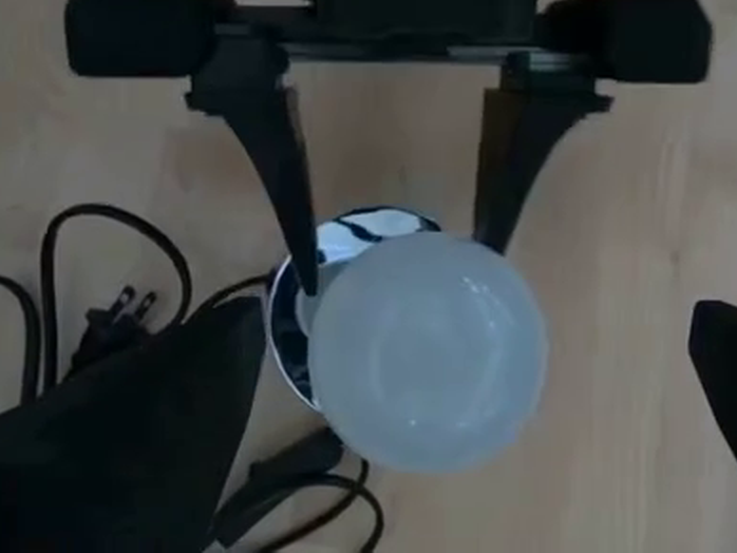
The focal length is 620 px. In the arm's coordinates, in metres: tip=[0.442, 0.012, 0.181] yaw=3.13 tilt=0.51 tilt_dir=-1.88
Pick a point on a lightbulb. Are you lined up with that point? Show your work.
Lightbulb: pixel (426, 327)
Spot straight below the gripper: (443, 313)
Gap right in the picture ~ -0.004 m
Gap up in the picture ~ -0.003 m
Picture right, in the arm's axes = (cos(yaw), sin(yaw)) = (cos(3.13), sin(3.13)) = (-1.000, 0.012)
Picture up, in the arm's axes = (-sin(yaw), cos(yaw)) = (-0.012, -1.000)
Move = gap right * picture right + gap up * picture up = -0.004 * (-1.000, 0.012) + (-0.003) * (-0.012, -1.000) = (0.004, 0.003) m
Target = tip + move = (0.442, 0.012) + (0.004, 0.003) = (0.446, 0.015) m
Length of the move = sqrt(0.004**2 + 0.003**2) = 0.005 m
Lined up (within 0.02 m)? 0.005 < 0.02, so yes
